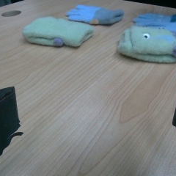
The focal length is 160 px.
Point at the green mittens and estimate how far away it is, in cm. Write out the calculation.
Location: (57, 31)
Endpoints: (22, 30), (92, 32)
Span in the image = √((92 - 22)² + (32 - 30)²) = 70 px
Real span ≈ 11.9 cm
Depth = focal length × real span / span in the image = 160 × 11.9 / 70 = 27.2 cm
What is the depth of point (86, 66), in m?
0.216
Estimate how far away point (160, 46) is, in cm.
20.9
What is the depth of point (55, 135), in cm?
14.0
